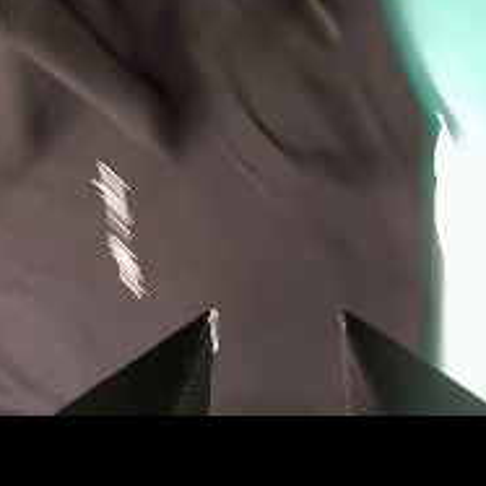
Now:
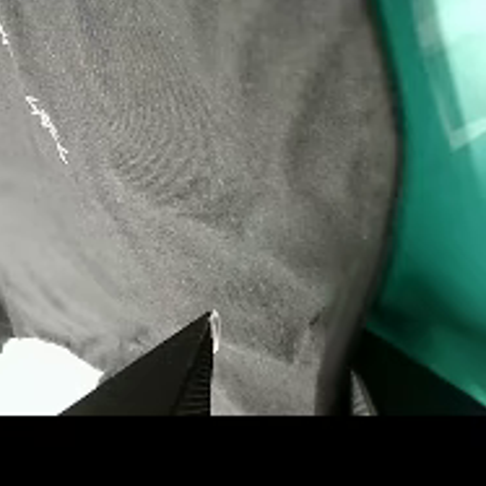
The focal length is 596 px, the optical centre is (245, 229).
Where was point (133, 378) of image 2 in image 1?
on the gripper
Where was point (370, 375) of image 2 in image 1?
on the gripper
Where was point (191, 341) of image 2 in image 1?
on the gripper
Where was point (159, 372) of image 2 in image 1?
on the gripper
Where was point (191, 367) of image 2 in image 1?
on the gripper
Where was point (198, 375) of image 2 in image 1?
on the gripper
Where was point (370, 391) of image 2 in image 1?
on the gripper
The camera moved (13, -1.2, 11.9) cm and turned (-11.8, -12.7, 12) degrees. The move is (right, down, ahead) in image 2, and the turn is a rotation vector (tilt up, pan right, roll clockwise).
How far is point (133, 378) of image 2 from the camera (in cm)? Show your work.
In image 1: it moves with the camera, so can't triangulate
Depth by eye ≈ 12.2 cm
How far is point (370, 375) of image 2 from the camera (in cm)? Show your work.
In image 1: it moves with the camera, so can't triangulate
Depth by eye ≈ 12.7 cm
